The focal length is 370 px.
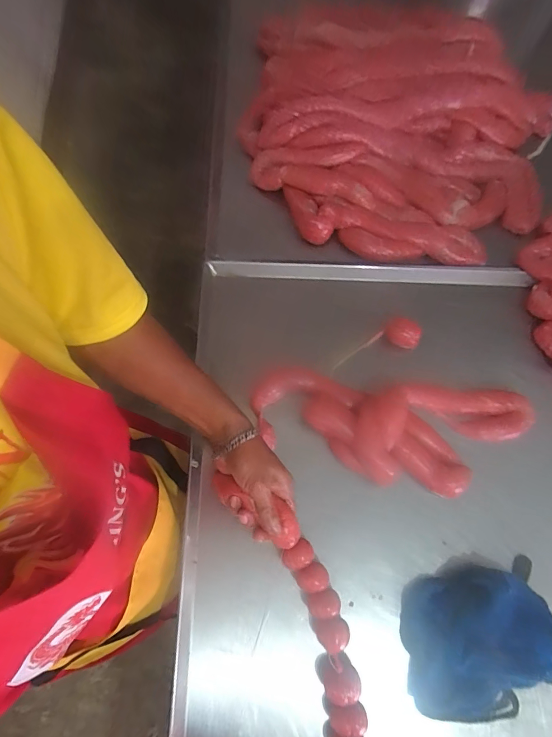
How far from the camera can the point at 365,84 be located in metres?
0.62

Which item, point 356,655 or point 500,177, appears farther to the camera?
point 500,177

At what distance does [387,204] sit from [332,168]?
9.9 cm

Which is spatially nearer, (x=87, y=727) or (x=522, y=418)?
(x=522, y=418)

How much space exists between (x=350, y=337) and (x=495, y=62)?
50.1 cm

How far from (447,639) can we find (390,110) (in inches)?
29.43

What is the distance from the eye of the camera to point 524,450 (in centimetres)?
47.9

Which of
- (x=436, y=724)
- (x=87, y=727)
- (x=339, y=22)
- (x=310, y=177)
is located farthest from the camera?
(x=87, y=727)

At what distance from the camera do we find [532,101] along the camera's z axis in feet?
2.26

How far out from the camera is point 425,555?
1.445 feet

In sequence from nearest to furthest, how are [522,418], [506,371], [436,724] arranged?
[436,724]
[522,418]
[506,371]

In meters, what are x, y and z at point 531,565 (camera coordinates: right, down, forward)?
(0.314, 0.246, 0.431)

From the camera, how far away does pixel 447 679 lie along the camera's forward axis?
0.37 meters

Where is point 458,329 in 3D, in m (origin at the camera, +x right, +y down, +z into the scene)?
(0.274, -0.053, 0.568)

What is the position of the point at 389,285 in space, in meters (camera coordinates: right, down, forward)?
(0.172, -0.118, 0.578)

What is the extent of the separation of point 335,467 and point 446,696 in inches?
10.66

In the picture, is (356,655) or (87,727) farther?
(87,727)

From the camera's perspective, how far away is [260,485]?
38.9 cm

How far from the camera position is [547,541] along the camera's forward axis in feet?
1.48

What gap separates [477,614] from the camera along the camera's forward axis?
0.38 meters

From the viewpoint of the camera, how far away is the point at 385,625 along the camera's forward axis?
0.41m

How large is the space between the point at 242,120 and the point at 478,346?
540 millimetres

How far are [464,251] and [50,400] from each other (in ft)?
1.93
